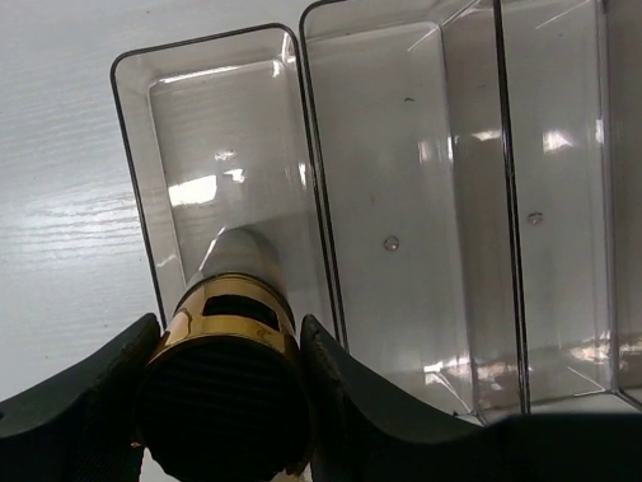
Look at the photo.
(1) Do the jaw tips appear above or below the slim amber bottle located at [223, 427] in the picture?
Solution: above
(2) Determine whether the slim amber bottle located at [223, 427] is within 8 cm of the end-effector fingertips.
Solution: yes
